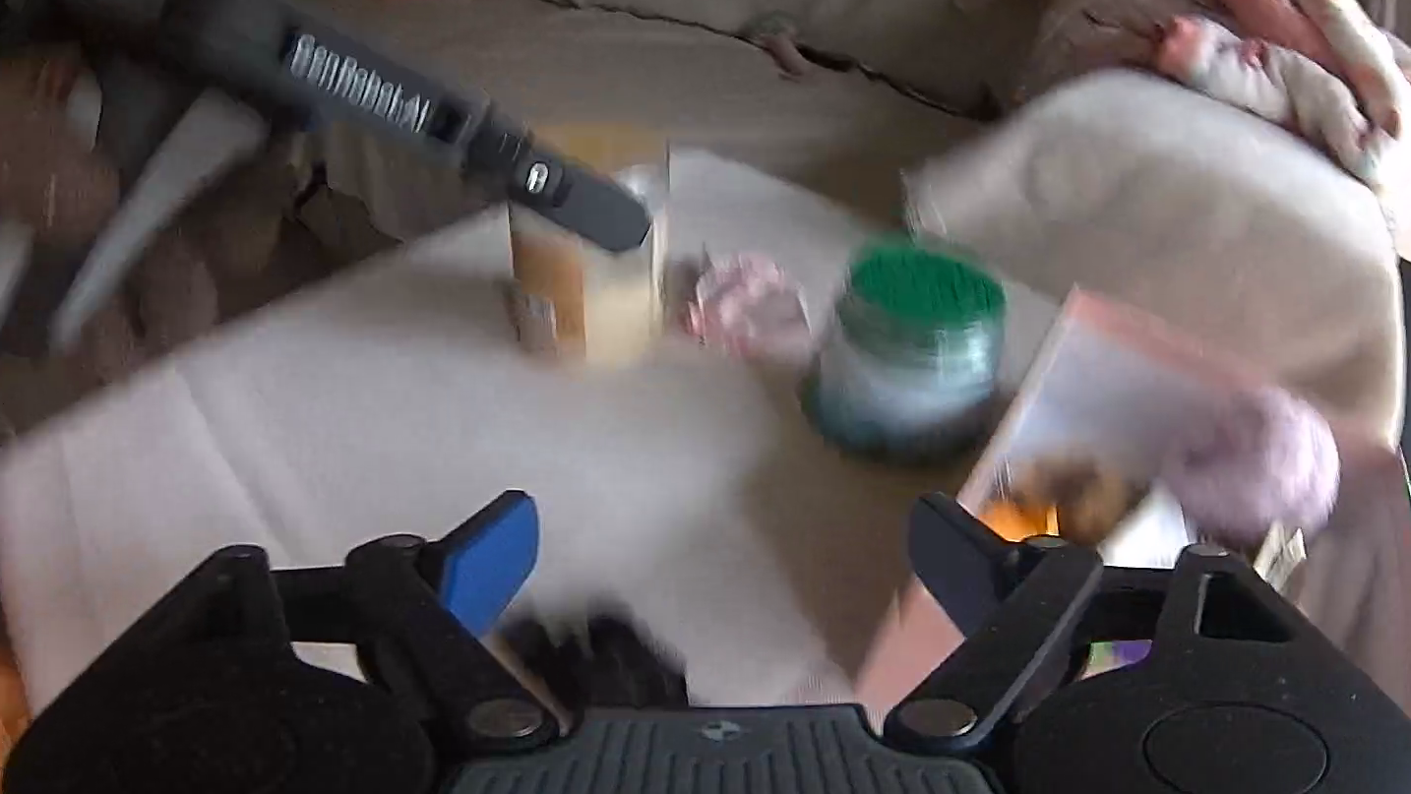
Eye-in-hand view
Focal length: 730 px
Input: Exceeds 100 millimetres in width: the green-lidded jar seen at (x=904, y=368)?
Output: Nope
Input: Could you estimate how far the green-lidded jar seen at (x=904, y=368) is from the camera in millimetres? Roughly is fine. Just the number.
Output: 268
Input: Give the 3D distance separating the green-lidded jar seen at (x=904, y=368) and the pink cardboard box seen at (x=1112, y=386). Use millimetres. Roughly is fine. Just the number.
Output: 132
